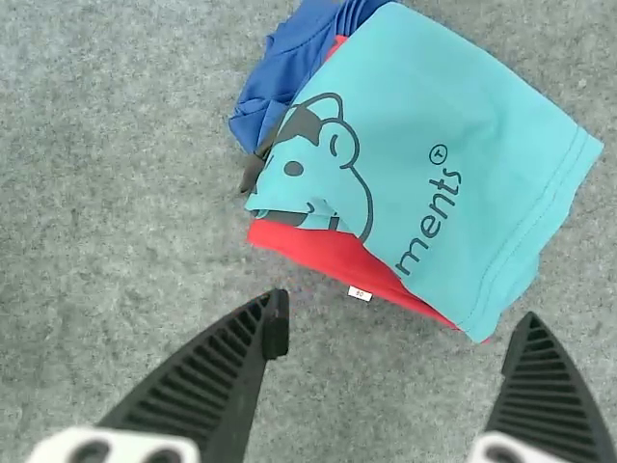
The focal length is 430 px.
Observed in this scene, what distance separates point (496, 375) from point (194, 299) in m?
0.218

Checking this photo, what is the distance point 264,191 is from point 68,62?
0.204m

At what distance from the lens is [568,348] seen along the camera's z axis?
0.307m

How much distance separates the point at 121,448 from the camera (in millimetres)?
70

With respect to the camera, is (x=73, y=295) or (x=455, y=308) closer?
(x=455, y=308)

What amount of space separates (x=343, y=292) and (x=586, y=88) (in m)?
0.236

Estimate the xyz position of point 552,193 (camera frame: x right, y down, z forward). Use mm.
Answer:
(129, -21, 239)

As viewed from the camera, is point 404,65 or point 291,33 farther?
point 291,33

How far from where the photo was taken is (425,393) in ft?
0.993

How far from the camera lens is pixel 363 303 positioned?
307 millimetres

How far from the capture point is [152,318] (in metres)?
0.305

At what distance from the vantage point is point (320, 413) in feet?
0.986

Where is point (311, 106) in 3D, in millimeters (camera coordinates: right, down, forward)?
(-3, -70, 244)

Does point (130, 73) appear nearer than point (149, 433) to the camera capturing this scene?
No

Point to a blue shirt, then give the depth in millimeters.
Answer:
(290, 68), 305 millimeters

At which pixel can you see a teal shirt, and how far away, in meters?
(434, 164), 0.245 meters

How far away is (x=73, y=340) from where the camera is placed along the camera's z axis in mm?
303

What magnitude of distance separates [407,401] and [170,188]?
8.85 inches

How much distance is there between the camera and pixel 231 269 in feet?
1.010

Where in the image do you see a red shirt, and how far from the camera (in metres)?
(318, 261), 0.250 metres
